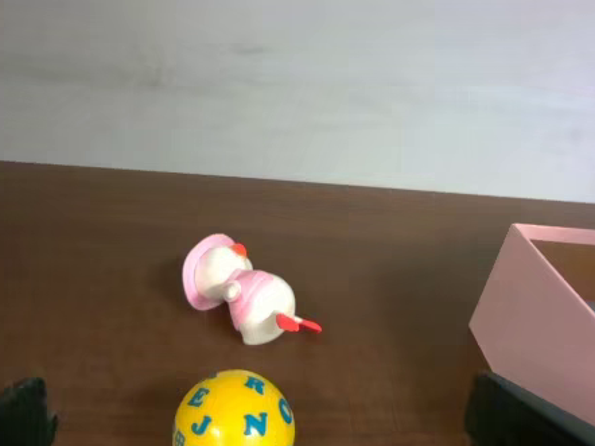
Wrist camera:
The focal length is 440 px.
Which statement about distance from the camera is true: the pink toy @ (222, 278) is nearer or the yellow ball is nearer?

the yellow ball is nearer

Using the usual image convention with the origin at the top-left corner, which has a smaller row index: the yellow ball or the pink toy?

the pink toy

